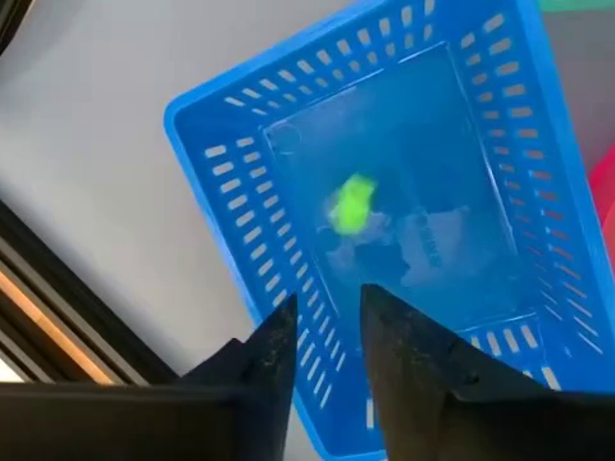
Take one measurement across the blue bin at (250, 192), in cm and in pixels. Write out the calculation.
Physical size ≈ 11.1 cm
Edges: (233, 271), (584, 173)
Size in pixels = sqrt((584 - 233)^2 + (271 - 173)^2) = 364 px
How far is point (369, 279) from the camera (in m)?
0.20
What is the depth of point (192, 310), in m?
0.23
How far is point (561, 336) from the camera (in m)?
0.17
